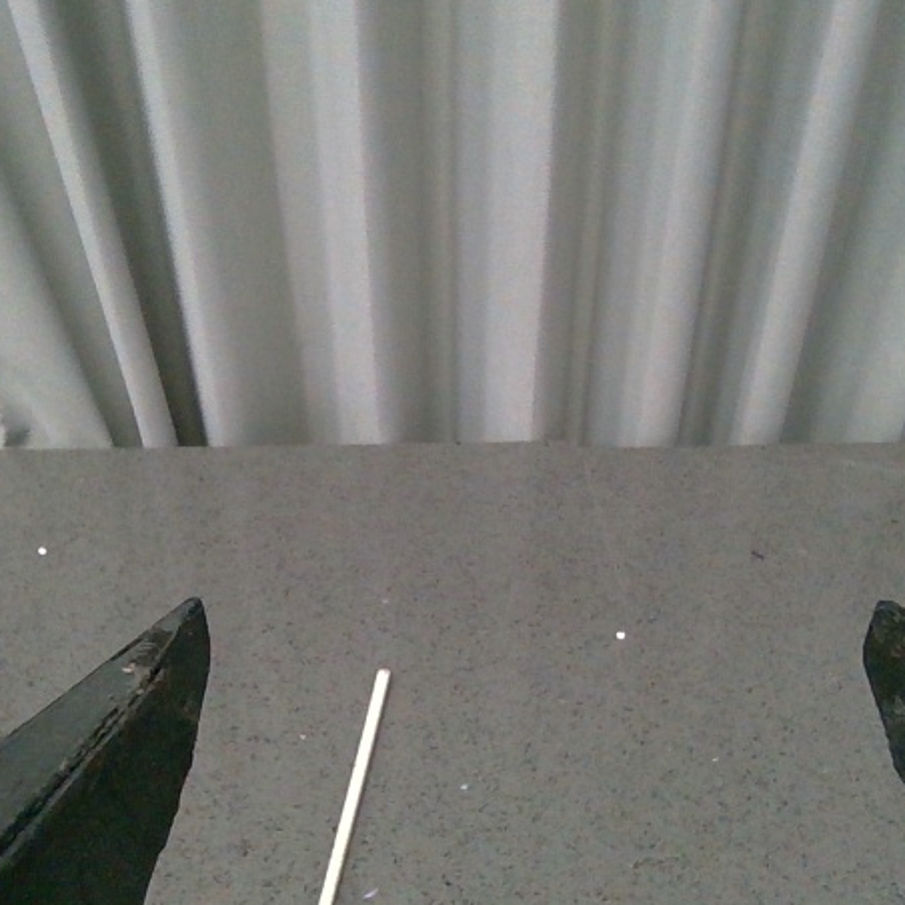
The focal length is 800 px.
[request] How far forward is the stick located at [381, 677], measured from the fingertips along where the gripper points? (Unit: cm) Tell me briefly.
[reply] 25.7 cm from the fingertips.
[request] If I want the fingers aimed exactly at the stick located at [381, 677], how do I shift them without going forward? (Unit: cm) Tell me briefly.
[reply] Needs 5.2 cm left and 28.1 cm down to point at the stick located at [381, 677].
